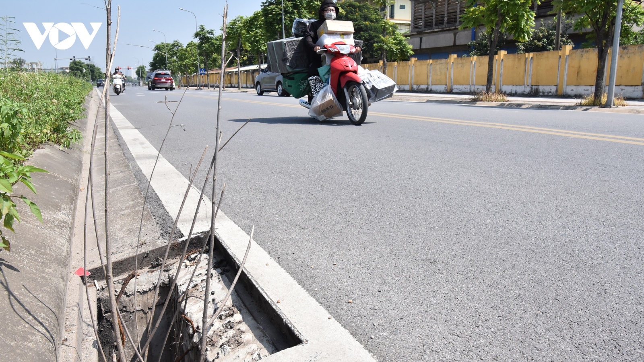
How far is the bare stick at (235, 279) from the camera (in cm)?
171.5
